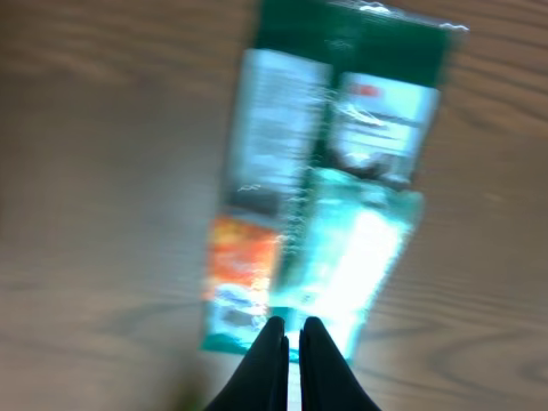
- What's the depth of pixel column 244, row 160 in this frame?
- about 11.0 in
- What distance is pixel column 220, row 204 from the camera at?
- about 11.9 in
- Give the depth of pixel column 362, row 264 relative to the camera.
- about 10.8 in
- I'd like to know which is nearer the camera: pixel column 138, row 42 or pixel column 166, row 259.
- pixel column 138, row 42
- i need the depth for pixel column 57, row 369
- about 14.4 in
- Depth estimate for pixel column 324, row 99, please.
- about 10.3 in
